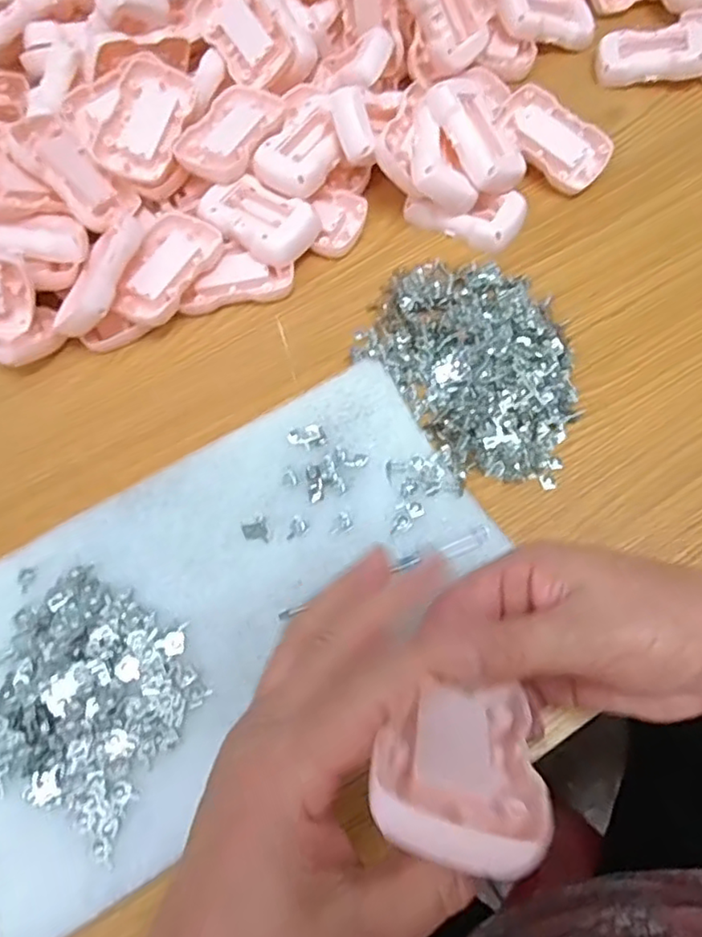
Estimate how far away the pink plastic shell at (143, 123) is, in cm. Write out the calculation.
Edges: (169, 65), (125, 181)
Real size ≈ 9.3 cm
Apparent size = √((169 - 125)² + (181 - 65)²) = 124 px
Focal length ≈ 630 px
Distance from the camera = focal length × real size / apparent size = 630 × 9.3 / 124 = 47.2 cm
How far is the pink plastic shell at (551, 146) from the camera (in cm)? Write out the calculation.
Edges: (504, 104), (600, 176)
Real size ≈ 9.3 cm
Apparent size = √((600 - 504)² + (176 - 104)²) = 120 px
Distance from the camera = focal length × real size / apparent size = 630 × 9.3 / 120 = 48.8 cm
